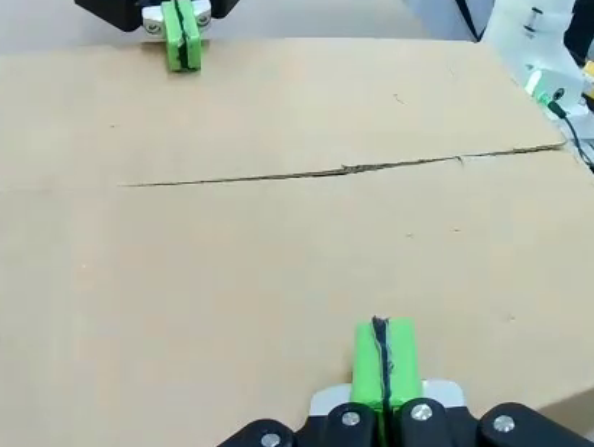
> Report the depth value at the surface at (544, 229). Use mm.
around 209 millimeters
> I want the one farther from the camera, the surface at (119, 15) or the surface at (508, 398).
the surface at (119, 15)
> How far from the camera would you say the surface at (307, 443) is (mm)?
around 105 millimeters
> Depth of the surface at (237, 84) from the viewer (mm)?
around 269 millimeters
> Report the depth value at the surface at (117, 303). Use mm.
around 169 millimeters
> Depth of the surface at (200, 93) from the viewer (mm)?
around 260 millimeters
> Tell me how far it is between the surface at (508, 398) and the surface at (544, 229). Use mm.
around 90 millimeters
